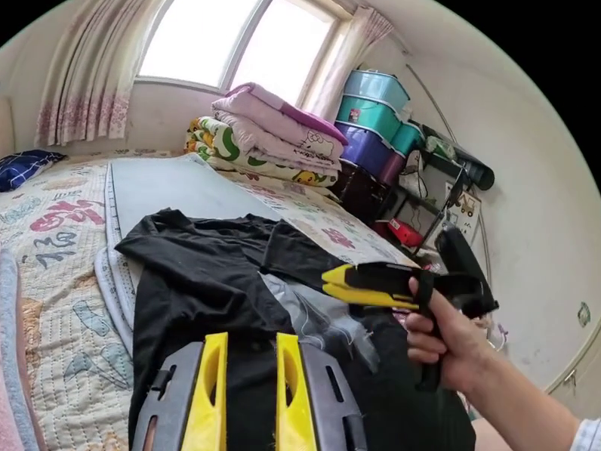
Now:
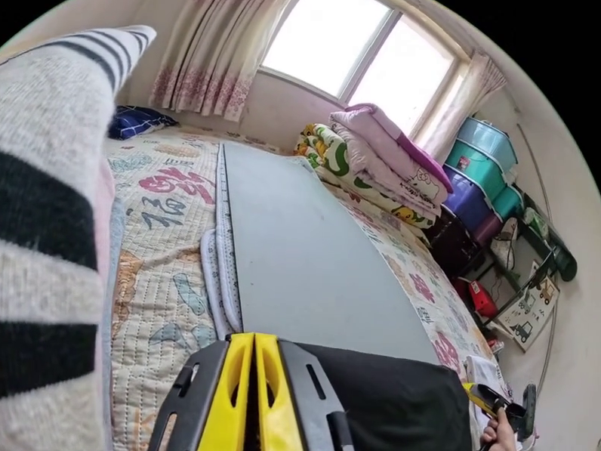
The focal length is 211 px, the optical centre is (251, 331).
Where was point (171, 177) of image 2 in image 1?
[60, 211]
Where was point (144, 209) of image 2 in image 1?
[37, 251]
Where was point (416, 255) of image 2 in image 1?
[326, 212]
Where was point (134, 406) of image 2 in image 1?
[68, 447]
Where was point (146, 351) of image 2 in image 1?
[63, 390]
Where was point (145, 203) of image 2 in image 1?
[37, 245]
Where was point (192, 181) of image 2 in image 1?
[80, 208]
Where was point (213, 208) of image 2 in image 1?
[103, 227]
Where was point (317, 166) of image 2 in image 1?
[208, 157]
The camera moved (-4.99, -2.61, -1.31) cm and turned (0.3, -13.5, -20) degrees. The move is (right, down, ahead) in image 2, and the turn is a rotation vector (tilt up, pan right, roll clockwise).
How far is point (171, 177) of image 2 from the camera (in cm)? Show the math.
Match in image 1: (60, 211)
Lens distortion: too large to triangulate
Depth ~ 47.6 cm
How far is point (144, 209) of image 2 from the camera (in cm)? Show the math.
Match in image 1: (37, 251)
Lens distortion: too large to triangulate
Depth ~ 37.1 cm
